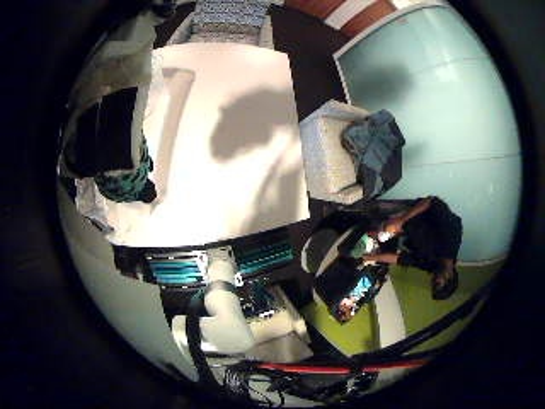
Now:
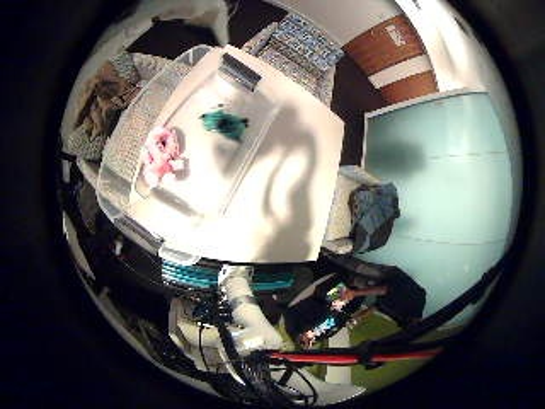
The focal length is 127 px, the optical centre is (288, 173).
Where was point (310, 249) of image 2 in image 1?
[296, 208]
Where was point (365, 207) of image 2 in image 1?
[363, 143]
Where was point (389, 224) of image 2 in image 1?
[396, 154]
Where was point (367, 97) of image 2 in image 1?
[329, 40]
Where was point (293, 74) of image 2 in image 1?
[226, 39]
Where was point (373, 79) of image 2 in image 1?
[330, 21]
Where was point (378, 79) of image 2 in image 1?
[335, 20]
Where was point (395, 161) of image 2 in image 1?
[381, 88]
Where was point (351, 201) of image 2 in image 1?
[344, 142]
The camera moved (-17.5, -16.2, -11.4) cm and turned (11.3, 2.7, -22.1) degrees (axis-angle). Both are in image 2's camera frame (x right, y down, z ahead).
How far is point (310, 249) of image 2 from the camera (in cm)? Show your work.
Same point in image 1: (296, 208)
Lens distortion: too large to triangulate
Depth by eye ~ 55.9 cm
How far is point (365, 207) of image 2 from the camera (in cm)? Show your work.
Same point in image 1: (363, 143)
Lens distortion: too large to triangulate
Depth by eye ~ 120.3 cm
